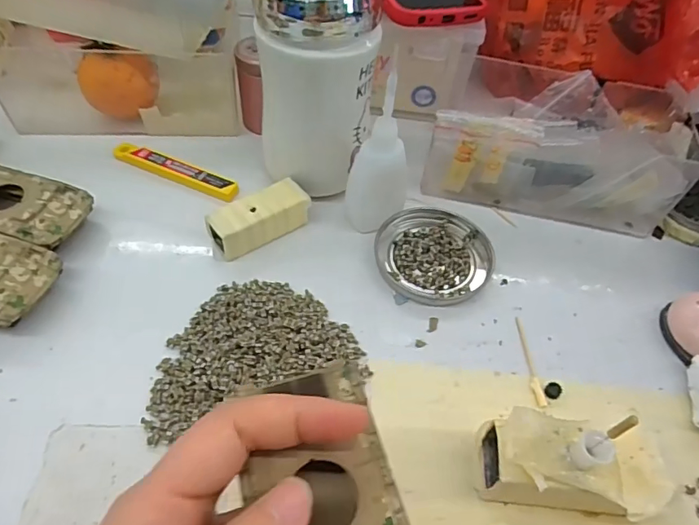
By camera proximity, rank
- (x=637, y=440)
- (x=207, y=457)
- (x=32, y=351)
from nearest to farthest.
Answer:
1. (x=207, y=457)
2. (x=637, y=440)
3. (x=32, y=351)

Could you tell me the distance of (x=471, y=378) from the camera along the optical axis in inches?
11.23

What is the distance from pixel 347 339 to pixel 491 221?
149mm

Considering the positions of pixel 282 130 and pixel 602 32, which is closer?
pixel 282 130

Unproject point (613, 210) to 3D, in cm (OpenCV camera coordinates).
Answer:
(19.8, -3.9, 36.8)

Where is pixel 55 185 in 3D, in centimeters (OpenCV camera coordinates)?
(-19.4, -5.1, 32.5)

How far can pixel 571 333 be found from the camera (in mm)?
310

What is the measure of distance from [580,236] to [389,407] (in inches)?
7.96

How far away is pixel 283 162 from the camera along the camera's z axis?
35.2 centimetres

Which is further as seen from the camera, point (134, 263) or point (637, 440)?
point (134, 263)

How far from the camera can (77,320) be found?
0.951 ft

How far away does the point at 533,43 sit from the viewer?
0.404 meters

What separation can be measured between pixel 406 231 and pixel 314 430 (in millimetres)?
212

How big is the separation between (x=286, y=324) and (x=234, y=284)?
4.7 centimetres

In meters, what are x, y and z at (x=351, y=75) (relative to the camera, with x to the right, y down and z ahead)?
(0.001, -0.114, 0.298)

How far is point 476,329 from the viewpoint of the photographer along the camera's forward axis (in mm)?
307

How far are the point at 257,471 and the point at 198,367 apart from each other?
0.114 meters

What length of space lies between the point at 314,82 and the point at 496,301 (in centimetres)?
18.1

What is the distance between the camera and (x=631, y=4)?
0.354 m

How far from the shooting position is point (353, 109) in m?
0.319

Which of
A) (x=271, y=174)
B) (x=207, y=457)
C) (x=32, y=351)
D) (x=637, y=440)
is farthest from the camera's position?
(x=271, y=174)

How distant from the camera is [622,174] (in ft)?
1.088

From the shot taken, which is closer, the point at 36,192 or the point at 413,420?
the point at 413,420
